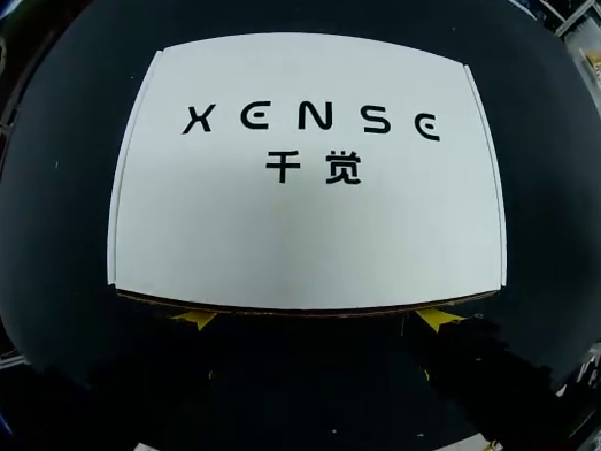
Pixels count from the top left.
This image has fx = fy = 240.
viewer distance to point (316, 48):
9 centimeters
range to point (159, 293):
7 centimeters
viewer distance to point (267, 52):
9 centimeters
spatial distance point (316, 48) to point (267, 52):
2 centimeters
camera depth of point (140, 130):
8 centimeters
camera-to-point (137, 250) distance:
8 centimeters
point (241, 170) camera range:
8 centimeters
